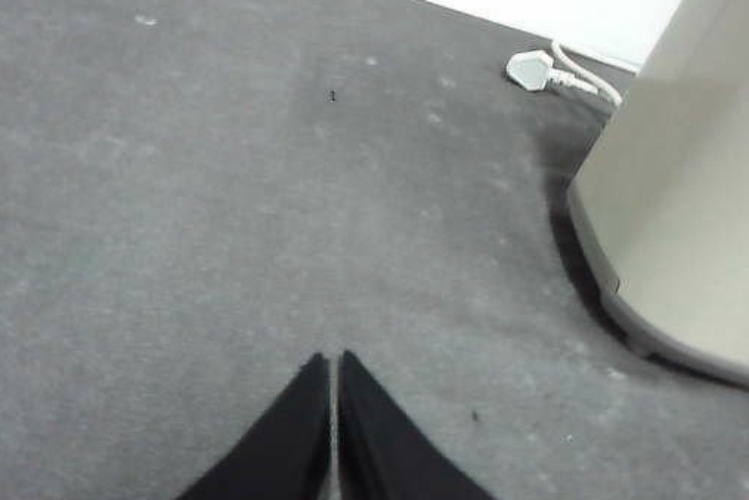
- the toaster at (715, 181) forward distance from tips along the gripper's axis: 17.5cm
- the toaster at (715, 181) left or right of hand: Right
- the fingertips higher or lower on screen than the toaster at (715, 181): Lower
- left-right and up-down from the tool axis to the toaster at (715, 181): Right: 16.5cm and down: 2.1cm
